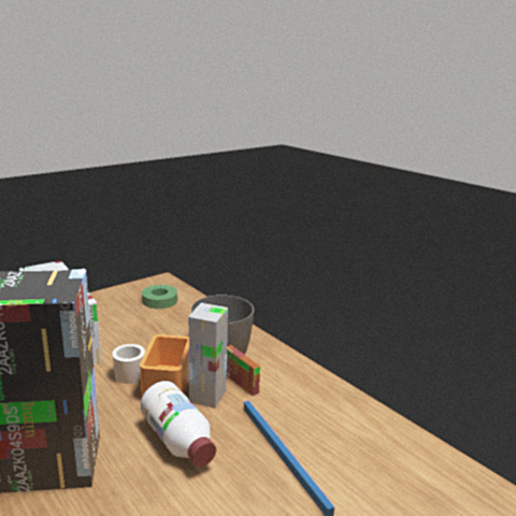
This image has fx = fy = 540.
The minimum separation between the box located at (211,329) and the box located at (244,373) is 2.3 cm.
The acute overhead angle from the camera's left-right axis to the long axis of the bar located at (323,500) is 62°.
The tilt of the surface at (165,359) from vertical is 1°.
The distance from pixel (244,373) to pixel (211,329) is 11.0 cm.
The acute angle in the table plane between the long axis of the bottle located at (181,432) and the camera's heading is 37°.
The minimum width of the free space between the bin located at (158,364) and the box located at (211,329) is 1.0 cm.
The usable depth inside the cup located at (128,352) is 3.1 cm.
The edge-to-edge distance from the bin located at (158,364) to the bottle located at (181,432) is 1.5 cm.
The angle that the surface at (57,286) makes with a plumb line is 90°.
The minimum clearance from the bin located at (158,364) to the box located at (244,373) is 4.8 cm.
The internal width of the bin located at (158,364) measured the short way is 4.7 cm.
